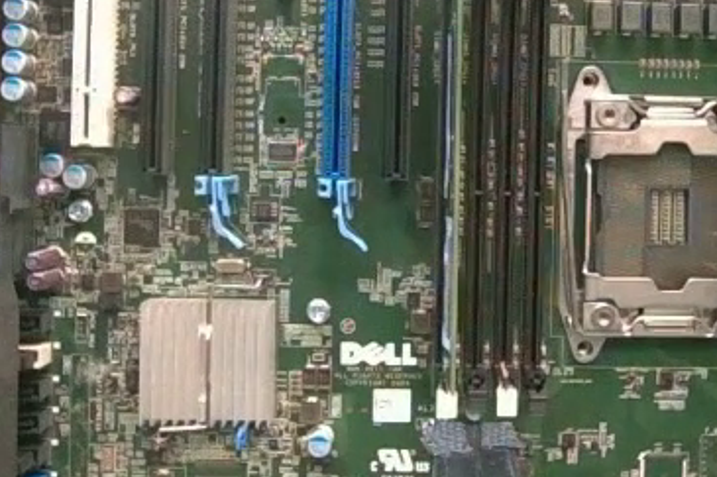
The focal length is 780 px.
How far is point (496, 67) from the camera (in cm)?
26.8
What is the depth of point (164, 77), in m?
0.258
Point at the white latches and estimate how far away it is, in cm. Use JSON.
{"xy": [448, 403], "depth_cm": 25.9}
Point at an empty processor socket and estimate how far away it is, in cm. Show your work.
Location: (664, 201)
Endpoints: (667, 97), (667, 336)
Size in the image = 336 - 97 = 239 px
Real size ≈ 8.3 cm
Depth = focal length × real size / size in the image = 780 × 8.3 / 239 = 27.1 cm
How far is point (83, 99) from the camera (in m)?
0.252
